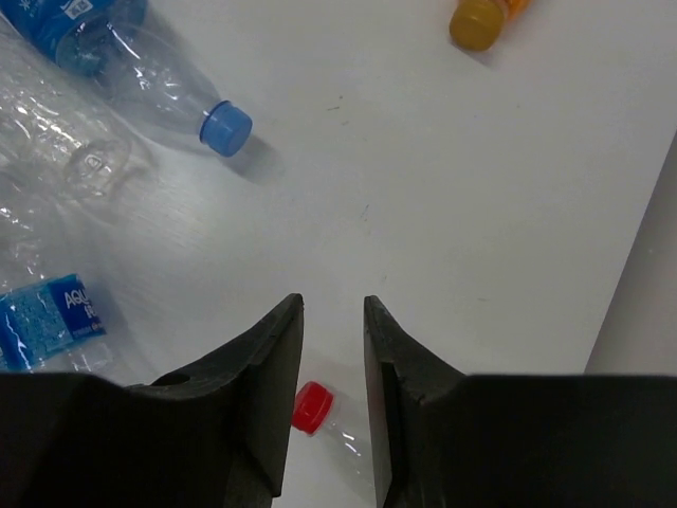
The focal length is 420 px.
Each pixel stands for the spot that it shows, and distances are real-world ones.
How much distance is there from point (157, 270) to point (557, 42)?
1.288ft

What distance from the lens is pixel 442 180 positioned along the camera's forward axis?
0.342 meters

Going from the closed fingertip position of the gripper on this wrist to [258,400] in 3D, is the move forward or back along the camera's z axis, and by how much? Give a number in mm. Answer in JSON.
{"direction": "back", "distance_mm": 73}

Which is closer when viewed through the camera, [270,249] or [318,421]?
[318,421]

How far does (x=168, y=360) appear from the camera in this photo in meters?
0.293

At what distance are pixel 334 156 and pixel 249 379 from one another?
0.884 feet

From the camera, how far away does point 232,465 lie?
0.063 m

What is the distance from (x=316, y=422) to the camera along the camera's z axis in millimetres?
268

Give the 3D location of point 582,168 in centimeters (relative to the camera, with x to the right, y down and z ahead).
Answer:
(21.0, -7.3, 36.8)

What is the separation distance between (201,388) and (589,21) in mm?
464

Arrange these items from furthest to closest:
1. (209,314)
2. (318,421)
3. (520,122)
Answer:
(520,122), (209,314), (318,421)

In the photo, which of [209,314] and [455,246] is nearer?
[209,314]

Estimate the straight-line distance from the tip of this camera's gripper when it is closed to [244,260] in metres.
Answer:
0.174

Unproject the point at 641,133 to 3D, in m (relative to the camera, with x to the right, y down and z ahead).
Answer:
(0.274, -0.109, 0.383)

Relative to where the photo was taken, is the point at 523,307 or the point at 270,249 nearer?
the point at 270,249

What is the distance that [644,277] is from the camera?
0.365m

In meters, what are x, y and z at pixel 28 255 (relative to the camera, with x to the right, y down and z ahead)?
(-0.218, 0.003, 0.280)

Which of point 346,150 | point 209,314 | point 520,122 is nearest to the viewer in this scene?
point 209,314

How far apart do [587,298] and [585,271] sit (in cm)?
2.4

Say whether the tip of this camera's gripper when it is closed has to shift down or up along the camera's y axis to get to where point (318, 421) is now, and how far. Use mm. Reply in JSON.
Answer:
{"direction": "down", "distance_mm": 91}

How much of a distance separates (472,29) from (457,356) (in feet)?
0.863

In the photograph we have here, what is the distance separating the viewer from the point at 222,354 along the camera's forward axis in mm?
91

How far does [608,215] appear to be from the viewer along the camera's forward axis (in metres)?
0.370

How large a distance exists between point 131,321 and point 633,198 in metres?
0.433

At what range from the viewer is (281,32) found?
0.325 m

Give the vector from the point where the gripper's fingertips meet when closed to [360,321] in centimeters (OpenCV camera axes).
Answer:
(1.5, 3.5, 17.2)

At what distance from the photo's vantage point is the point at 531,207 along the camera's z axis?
356mm
